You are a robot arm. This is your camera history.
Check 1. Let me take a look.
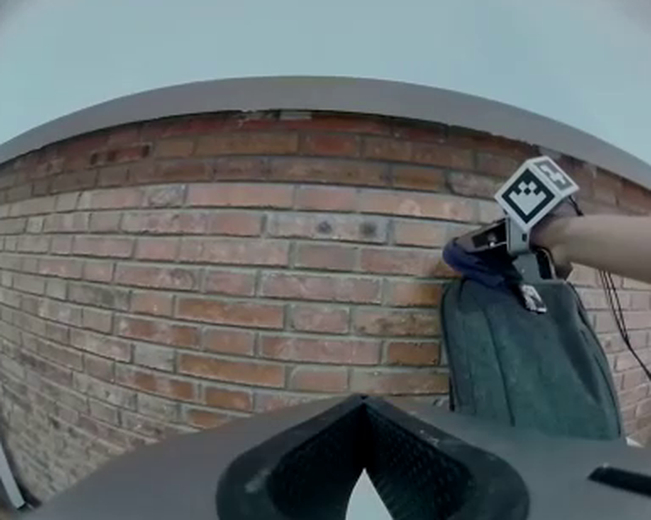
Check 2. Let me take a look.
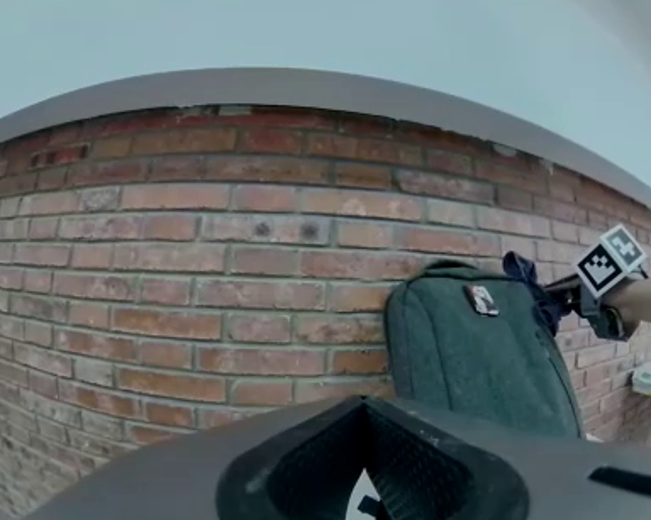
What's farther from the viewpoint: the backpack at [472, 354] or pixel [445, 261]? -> pixel [445, 261]
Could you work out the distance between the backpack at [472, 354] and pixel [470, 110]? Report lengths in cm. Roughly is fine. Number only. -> 41
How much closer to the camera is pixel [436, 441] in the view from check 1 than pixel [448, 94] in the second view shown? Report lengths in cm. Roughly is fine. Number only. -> 29
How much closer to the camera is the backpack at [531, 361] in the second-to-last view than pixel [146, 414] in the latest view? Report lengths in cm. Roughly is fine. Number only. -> 15
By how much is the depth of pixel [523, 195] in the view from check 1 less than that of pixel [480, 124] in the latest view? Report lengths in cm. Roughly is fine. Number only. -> 15
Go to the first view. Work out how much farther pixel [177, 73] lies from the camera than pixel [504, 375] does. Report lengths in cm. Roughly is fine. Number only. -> 13
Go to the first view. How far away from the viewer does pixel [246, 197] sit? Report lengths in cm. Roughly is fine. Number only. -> 50
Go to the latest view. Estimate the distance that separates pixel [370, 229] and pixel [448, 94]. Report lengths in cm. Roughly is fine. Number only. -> 27
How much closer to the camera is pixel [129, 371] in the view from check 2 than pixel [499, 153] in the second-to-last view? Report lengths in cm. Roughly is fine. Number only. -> 6
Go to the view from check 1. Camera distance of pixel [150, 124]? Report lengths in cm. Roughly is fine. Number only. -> 54
